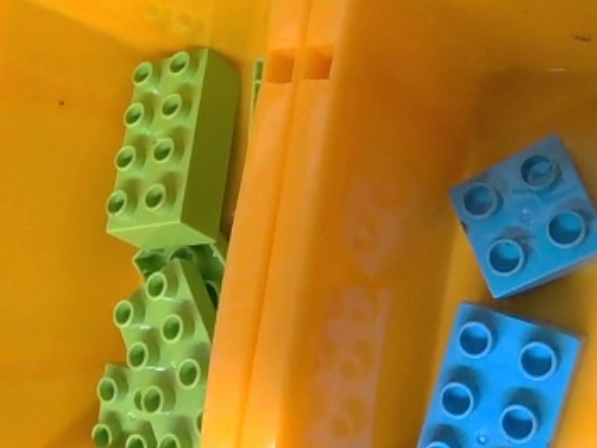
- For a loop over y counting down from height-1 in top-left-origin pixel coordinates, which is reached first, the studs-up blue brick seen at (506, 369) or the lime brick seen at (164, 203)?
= the studs-up blue brick
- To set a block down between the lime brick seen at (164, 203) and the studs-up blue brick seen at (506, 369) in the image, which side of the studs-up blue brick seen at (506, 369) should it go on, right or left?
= left
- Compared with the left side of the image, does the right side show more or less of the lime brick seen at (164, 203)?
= less
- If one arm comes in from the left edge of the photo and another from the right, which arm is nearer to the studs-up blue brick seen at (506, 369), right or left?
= right
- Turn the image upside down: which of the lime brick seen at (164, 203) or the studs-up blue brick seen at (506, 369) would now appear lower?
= the lime brick
